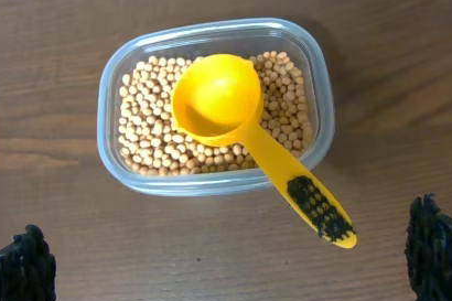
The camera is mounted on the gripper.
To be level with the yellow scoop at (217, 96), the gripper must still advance 18.2 cm.
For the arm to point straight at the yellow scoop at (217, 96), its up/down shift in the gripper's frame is 2.2 cm down.
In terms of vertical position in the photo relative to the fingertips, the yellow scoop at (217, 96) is further up.
